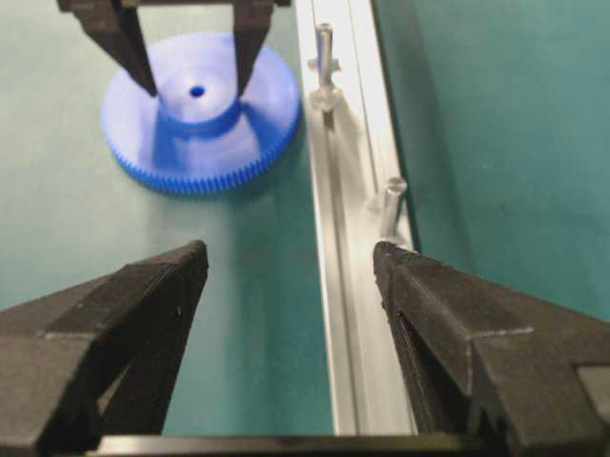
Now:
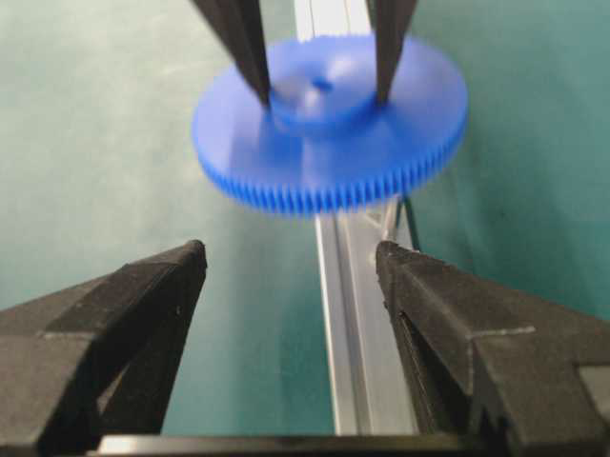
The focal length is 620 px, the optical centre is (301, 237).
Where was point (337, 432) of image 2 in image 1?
[336, 433]
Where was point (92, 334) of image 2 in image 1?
on the gripper
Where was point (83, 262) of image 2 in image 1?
[80, 259]
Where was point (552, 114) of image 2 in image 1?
[554, 103]
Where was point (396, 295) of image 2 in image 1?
on the gripper
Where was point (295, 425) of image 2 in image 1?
[295, 424]
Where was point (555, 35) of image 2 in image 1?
[558, 19]
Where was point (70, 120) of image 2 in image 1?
[63, 111]
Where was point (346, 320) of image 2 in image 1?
[345, 319]
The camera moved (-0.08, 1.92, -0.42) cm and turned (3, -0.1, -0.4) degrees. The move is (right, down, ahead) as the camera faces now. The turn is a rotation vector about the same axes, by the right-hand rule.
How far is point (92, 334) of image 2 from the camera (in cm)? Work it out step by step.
Match in image 1: it moves with the camera, so can't triangulate
Estimated depth ≈ 8.8 cm
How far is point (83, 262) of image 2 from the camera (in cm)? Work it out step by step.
Match in image 1: (80, 259)
Lens distortion: small
Corrected for the turn = (80, 259) rotated by (-3, 0.1, 0.4) degrees = (80, 290)
Shift in y = 290 - 262 = 28 px
Pixels from centre = 290 - 237 = 53 px
Depth = (focal length × move down - pixels from centre × move ahead) / shift = (620 × 1.92 - 53 × (-0.42)) / 28 = (1190.4 - (-22.26)) / 28 = 1212.66 / 28 = 43.3 cm
